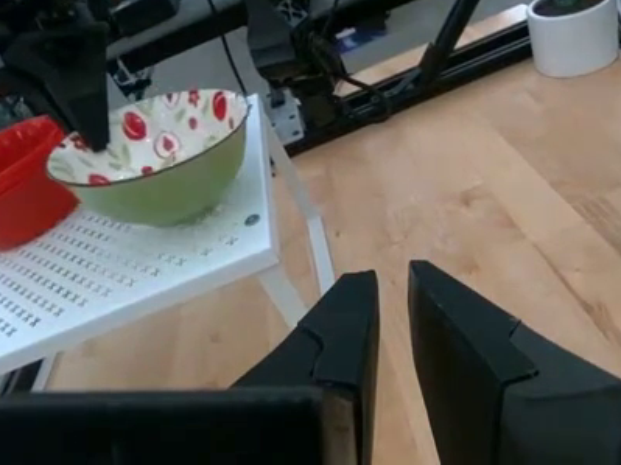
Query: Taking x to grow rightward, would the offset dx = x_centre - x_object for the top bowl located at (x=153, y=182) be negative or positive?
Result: Positive.
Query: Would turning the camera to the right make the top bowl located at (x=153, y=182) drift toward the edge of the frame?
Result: Yes.
